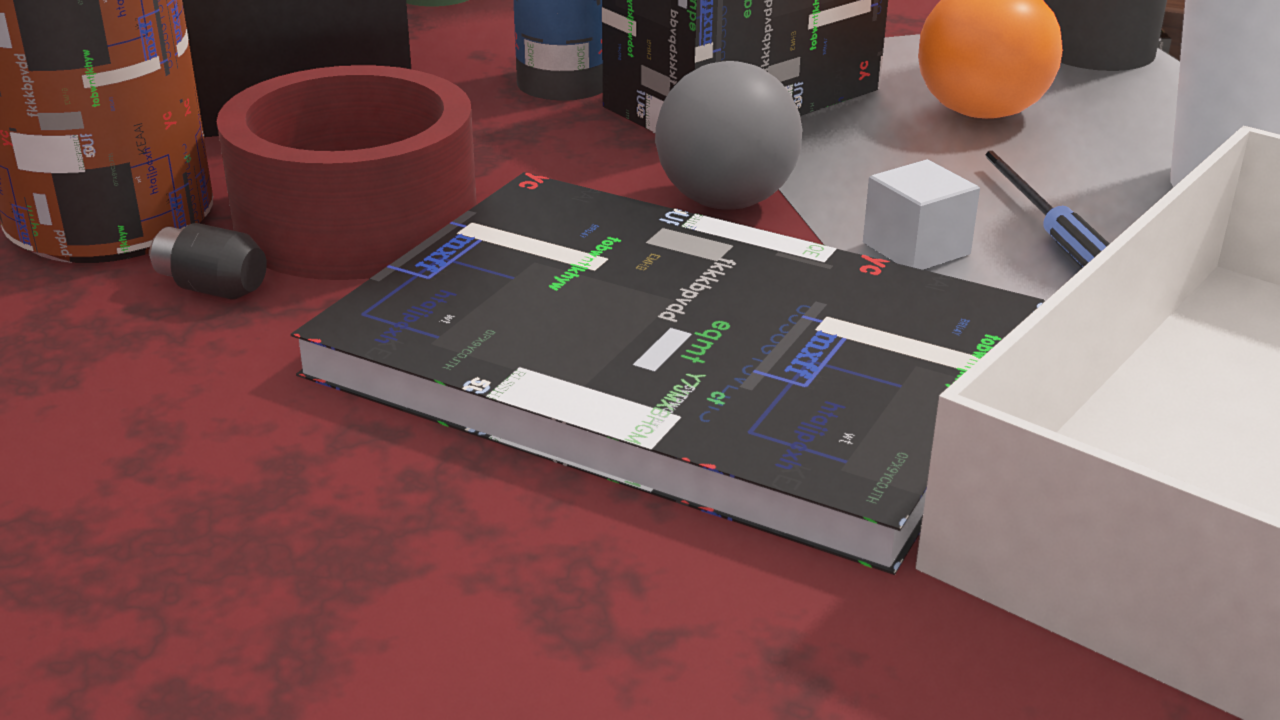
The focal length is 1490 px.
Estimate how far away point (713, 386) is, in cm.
47.1
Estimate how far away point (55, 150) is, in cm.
54.2
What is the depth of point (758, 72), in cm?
59.0
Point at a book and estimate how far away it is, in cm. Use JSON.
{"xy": [674, 358], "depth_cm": 48.5}
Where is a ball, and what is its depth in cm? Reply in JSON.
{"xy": [728, 135], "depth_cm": 57.6}
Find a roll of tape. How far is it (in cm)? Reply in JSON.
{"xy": [352, 189], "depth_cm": 54.4}
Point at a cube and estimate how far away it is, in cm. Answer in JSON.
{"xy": [920, 215], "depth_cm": 55.6}
